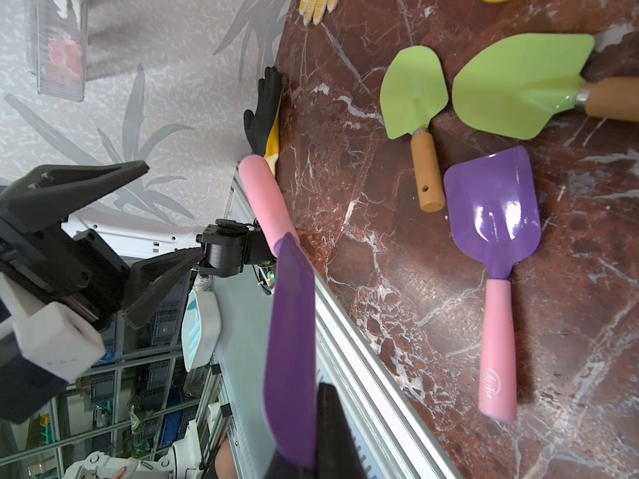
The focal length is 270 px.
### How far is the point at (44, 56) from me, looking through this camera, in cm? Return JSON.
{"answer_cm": 39.9}

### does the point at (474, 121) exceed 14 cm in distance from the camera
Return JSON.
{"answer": true}

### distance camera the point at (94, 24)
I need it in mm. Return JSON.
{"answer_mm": 482}

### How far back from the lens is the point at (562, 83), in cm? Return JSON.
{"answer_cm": 20.9}

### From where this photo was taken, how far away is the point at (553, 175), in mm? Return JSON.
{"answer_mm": 217}

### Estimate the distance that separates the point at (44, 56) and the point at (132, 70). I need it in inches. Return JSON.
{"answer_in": 6.3}

